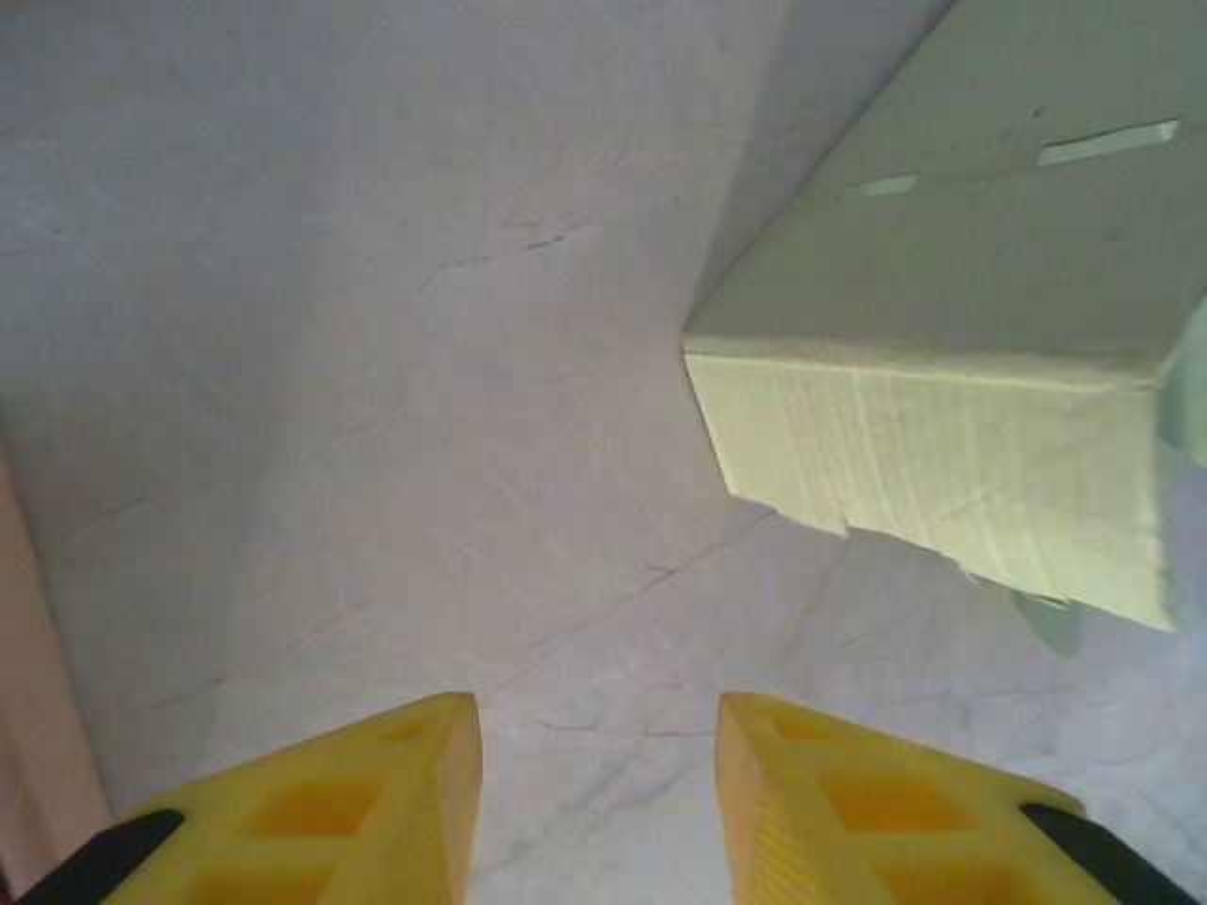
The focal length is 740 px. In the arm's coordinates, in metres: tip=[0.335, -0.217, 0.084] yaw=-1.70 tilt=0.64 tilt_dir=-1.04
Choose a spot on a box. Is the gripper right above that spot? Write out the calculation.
Box: pixel (943, 444)
Spot straight below the gripper: (434, 609)
Error right in the image ≈ 0.063 m
Error up in the image ≈ 0.034 m
Image right, in the arm's axes = (cos(yaw), sin(yaw)) = (cos(-1.70), sin(-1.70)) = (-0.129, -0.992)
Image up, in the arm's axes = (-sin(yaw), cos(yaw)) = (0.992, -0.129)
Move = error right * image right + error up * image up = 0.063 * (-0.129, -0.992) + 0.034 * (0.992, -0.129) = (0.026, -0.067) m
Goal = tip + move = (0.335, -0.217) + (0.026, -0.067) = (0.361, -0.284) m
Distance to move = sqrt(0.026^2 + (-0.067)^2) = 0.072 m
Lined up (within 0.02 m)? 0.072 >= 0.02, so no
